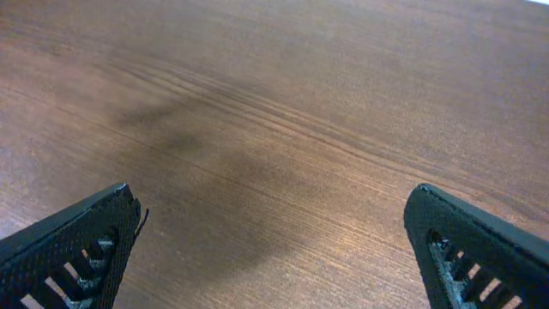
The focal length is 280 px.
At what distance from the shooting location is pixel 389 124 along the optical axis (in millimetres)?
346

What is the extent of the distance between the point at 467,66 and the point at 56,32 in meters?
0.653

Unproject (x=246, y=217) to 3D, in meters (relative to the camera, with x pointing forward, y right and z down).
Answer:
(0.251, -0.023, 0.058)

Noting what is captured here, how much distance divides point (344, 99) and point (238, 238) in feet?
0.780

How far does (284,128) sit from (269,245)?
14.6cm

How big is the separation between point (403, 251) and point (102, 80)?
16.29 inches

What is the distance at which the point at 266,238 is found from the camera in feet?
0.784

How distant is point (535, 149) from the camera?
0.323 m

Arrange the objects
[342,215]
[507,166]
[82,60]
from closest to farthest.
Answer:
[342,215]
[507,166]
[82,60]

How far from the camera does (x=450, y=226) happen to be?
0.255ft

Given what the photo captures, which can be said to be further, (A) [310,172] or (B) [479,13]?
(B) [479,13]

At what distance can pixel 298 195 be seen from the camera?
0.270m

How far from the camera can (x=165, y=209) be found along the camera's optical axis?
0.827 ft

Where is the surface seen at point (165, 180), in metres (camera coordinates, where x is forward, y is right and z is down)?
(0.273, -0.104, 0.027)

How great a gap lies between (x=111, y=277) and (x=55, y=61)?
44.7cm

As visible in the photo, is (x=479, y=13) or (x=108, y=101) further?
(x=479, y=13)

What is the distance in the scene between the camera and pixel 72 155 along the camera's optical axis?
0.942ft

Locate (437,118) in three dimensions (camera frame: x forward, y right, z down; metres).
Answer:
(0.353, 0.212, -0.044)

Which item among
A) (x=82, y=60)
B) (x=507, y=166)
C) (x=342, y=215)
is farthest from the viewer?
(x=82, y=60)

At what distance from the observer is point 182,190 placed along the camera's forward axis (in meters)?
0.267

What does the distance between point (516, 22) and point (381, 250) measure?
48.8cm

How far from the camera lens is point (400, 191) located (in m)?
0.279

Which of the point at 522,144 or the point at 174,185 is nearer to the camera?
the point at 174,185
